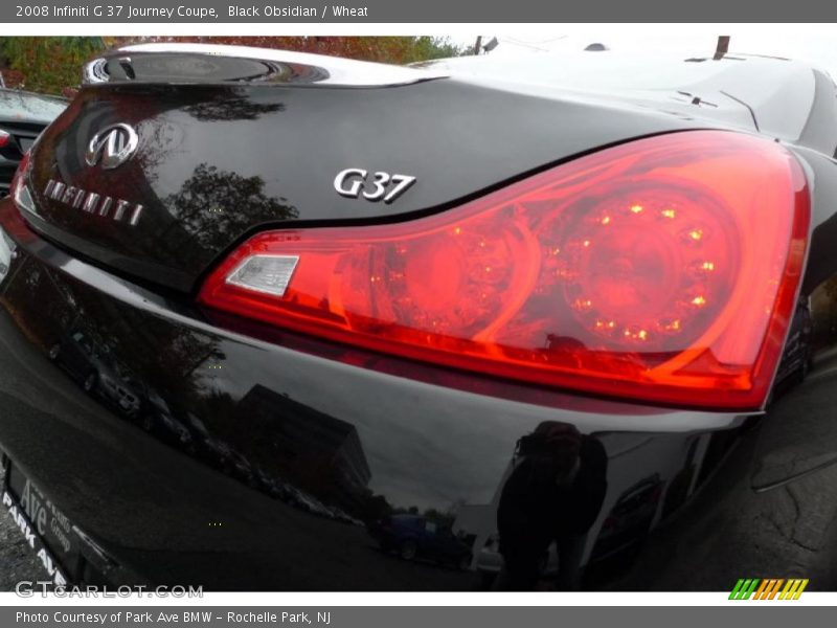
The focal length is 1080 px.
(1) How far does the camera sit from the white reverse light lens at pixel (265,273), in centimeters? Roughly is fine.
Solution: 107cm
(2) Of the infiniti lettering badge at pixel (93,202) and the led light element, which has the smaller depth?
Solution: the led light element
